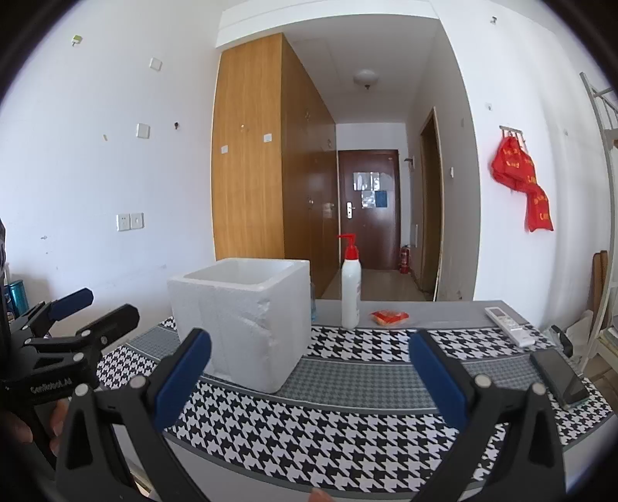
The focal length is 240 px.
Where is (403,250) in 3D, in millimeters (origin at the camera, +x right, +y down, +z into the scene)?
(1525, -195, 3641)

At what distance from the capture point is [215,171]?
1.615m

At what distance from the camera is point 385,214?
12.327ft

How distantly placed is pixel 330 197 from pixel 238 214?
181.1 centimetres

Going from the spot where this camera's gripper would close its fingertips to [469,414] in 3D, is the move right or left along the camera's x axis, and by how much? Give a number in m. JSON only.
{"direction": "right", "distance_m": 0.052}

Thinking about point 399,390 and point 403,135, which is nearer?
point 399,390

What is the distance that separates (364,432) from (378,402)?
0.058 m

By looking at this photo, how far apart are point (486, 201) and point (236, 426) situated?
5.049ft

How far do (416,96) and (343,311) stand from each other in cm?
308.0

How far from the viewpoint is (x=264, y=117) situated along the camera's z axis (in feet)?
4.707

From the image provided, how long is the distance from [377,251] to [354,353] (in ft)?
12.100

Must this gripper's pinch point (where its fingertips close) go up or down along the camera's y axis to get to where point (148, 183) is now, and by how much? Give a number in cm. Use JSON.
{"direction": "up", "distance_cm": 49.6}

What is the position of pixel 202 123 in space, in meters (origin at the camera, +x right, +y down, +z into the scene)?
(-0.810, -1.055, 1.430)

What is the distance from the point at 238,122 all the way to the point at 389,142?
114.52 inches

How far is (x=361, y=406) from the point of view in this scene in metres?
0.267

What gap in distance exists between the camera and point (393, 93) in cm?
233.3

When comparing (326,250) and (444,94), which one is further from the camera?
(326,250)

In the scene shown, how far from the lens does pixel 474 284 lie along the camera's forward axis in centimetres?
121.8

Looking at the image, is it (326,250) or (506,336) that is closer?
(506,336)

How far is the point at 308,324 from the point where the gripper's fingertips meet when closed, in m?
0.306

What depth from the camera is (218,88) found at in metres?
1.461

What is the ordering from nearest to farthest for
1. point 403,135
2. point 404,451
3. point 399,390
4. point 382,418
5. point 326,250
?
point 404,451
point 382,418
point 399,390
point 326,250
point 403,135

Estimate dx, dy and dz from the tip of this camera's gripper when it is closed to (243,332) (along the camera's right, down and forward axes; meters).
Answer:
(-0.084, 0.051, 0.152)

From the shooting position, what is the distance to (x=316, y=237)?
246.6 cm

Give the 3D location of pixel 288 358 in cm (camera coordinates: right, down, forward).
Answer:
(-3.1, 14.4, 33.5)

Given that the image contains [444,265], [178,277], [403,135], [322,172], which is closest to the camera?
[178,277]

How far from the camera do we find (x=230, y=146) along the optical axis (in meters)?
1.543
